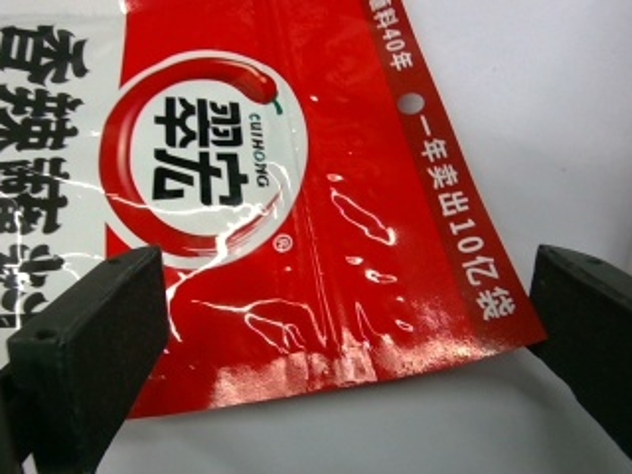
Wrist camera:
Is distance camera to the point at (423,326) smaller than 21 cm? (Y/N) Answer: Y
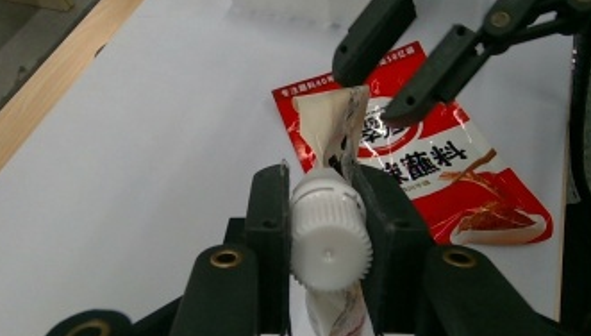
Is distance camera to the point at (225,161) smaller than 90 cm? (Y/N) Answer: Y
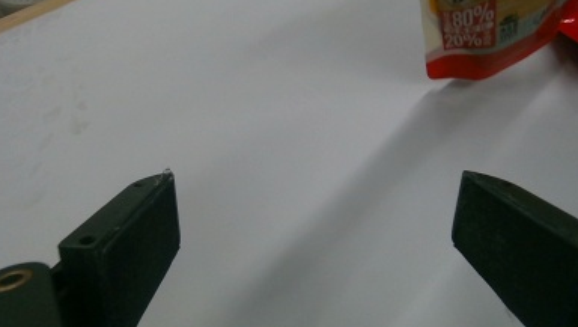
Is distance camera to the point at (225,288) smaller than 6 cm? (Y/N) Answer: N
